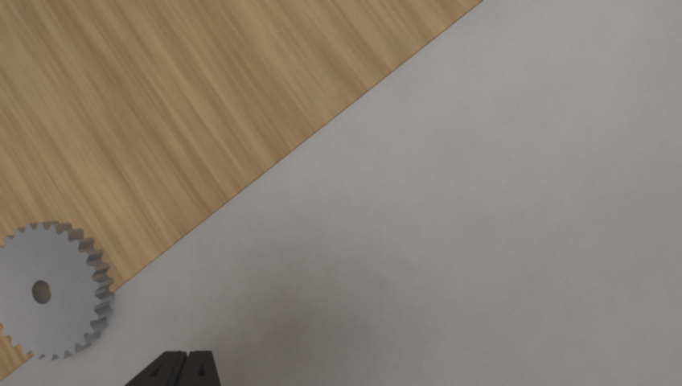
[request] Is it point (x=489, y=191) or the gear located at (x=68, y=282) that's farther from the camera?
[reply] the gear located at (x=68, y=282)
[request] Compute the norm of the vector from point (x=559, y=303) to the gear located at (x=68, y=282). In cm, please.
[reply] roughly 17.5 cm
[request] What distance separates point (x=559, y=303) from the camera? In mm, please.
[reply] roughly 136 mm
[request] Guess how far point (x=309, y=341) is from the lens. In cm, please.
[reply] roughly 15.7 cm
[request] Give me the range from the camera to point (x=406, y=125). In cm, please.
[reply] roughly 14.5 cm
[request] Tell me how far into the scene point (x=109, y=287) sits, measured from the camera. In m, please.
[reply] roughly 0.175 m
